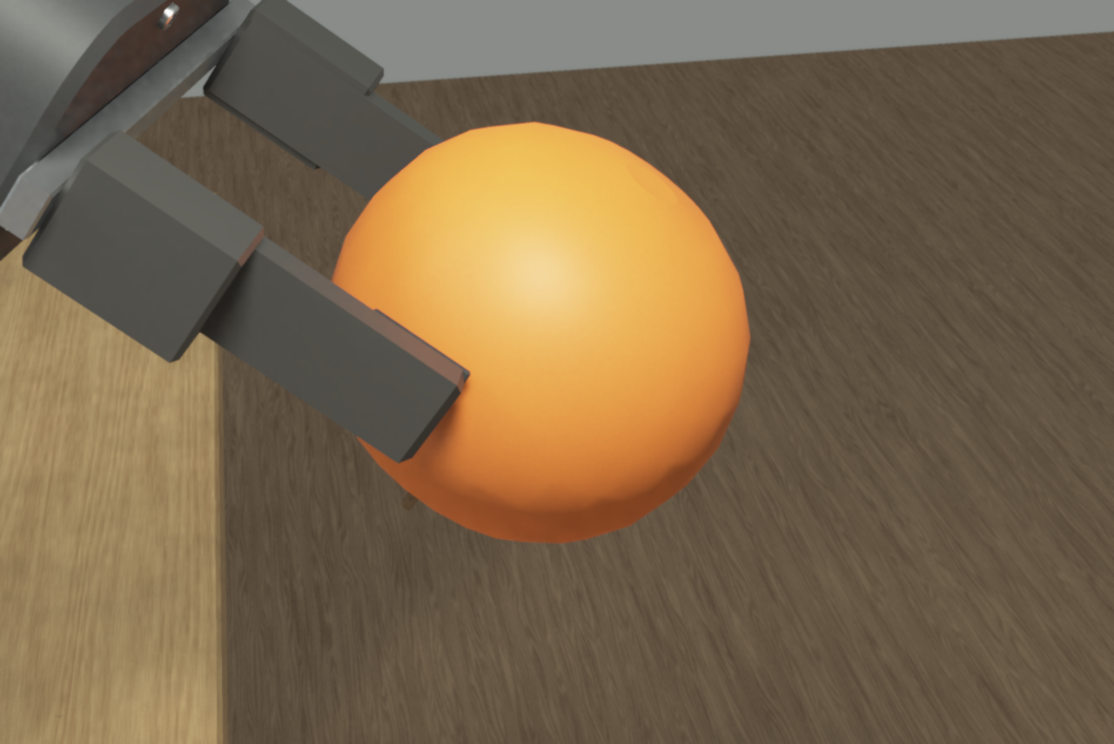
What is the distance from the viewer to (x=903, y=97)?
4288 mm

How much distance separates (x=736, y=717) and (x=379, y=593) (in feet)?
1.75

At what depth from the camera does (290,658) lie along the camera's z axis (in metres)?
2.34

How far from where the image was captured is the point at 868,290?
3.31m

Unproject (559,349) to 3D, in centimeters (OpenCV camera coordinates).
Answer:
(0.0, -0.4, 31.7)

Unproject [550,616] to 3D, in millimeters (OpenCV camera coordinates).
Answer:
(-9, 318, 2410)

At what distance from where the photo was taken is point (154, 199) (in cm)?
29.2

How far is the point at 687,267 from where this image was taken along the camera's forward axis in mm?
331

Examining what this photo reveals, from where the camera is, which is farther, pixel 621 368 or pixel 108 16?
pixel 621 368

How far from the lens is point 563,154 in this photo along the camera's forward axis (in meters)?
0.34

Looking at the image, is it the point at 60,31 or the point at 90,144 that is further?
the point at 90,144

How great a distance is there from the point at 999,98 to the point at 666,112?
773mm

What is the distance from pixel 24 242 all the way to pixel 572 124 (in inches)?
120.65

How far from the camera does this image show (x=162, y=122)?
4.24 m

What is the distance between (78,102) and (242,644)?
213.4cm

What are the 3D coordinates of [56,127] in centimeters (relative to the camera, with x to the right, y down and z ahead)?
(-7.9, -3.8, 29.1)

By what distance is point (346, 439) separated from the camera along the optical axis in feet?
9.36

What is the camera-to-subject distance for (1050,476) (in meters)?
2.71

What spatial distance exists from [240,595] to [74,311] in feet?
4.76

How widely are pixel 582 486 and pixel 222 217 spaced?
0.08 meters
